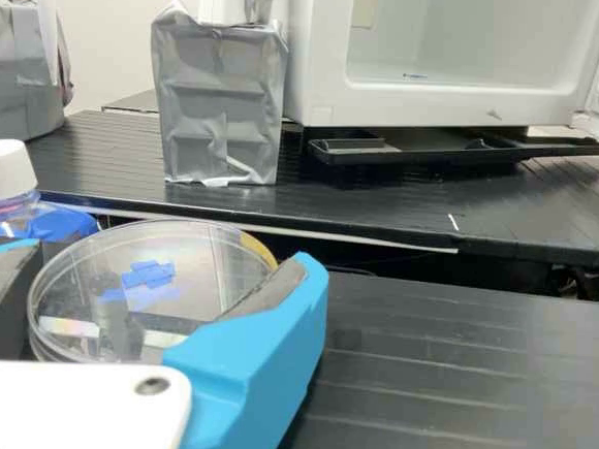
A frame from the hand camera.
- Find the real distance, not the image one, between pixel (135, 143) and pixel (363, 250).
[1] 390mm [2] 258mm
- [2]
- Which sits in front relative to the camera, pixel (239, 20) or pixel (135, 143)?
[1] pixel (239, 20) [2] pixel (135, 143)
- [1]
- Tell me how far into the scene pixel (4, 61) sits, measured from the camera.
[1] 780mm [2] 376mm [3] 181mm
- [2]
- hey which is further back, pixel (321, 204) or pixel (548, 13)
[1] pixel (321, 204) [2] pixel (548, 13)
- [2]
- How far back from the lens is pixel (363, 250)?
[1] 307mm [2] 626mm
- [1]
- pixel (256, 226) further than 400mm from cam
[1] Yes [2] No
- [2]
- From pixel (4, 61), how far is pixel (548, 13)?
[1] 937mm [2] 537mm [3] 2851mm [4] 1635mm
- [2]
